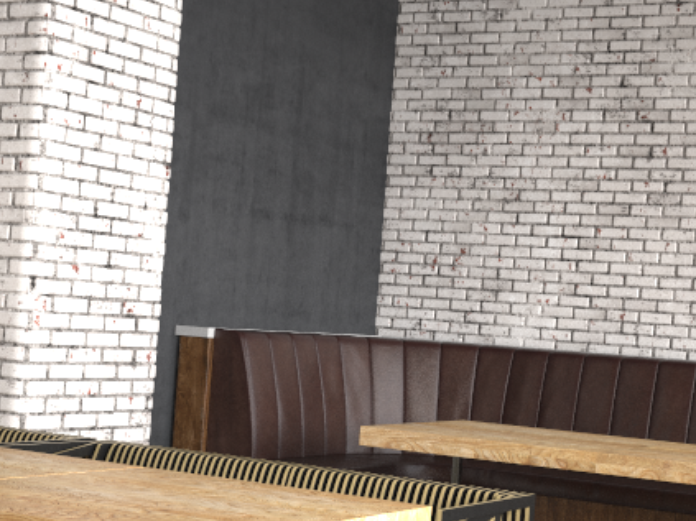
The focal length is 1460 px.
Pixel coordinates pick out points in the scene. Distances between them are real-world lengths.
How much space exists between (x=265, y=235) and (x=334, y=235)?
0.70 meters

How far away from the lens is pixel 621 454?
6.01m

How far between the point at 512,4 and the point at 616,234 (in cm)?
159

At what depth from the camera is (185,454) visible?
536 cm

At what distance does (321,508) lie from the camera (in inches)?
149

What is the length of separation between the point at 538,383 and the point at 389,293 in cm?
147

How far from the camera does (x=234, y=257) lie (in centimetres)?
799

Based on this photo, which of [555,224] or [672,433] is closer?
[672,433]

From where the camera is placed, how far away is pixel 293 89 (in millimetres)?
8392

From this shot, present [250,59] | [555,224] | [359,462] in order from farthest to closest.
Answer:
1. [555,224]
2. [250,59]
3. [359,462]

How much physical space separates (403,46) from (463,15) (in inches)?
17.8

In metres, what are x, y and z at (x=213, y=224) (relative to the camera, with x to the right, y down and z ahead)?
(-0.70, -0.19, 7.83)

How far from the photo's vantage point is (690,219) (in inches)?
322

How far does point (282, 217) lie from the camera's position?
8.35 meters

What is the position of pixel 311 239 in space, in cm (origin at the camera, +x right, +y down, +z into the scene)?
(-21, -12, 861)

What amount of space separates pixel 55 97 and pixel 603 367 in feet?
11.2

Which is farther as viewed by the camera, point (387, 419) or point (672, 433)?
point (387, 419)

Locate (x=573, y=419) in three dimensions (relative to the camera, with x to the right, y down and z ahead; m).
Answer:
(1.24, 0.88, 7.91)

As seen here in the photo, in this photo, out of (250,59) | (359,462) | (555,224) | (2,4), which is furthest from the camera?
(555,224)

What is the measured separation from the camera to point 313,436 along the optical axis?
779 centimetres

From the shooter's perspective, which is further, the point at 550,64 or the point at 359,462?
the point at 550,64

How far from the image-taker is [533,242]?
8.69m

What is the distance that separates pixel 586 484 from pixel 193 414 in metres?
2.03
